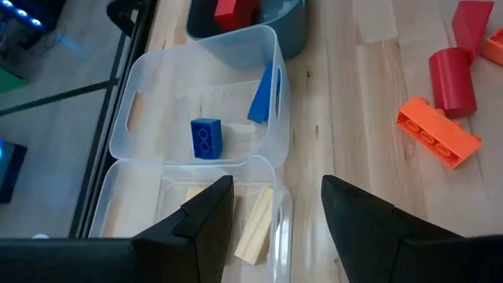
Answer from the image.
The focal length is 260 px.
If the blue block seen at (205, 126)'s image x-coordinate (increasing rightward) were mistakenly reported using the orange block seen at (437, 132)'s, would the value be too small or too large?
Too large.
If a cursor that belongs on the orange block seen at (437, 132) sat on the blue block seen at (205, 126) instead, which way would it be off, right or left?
Left.
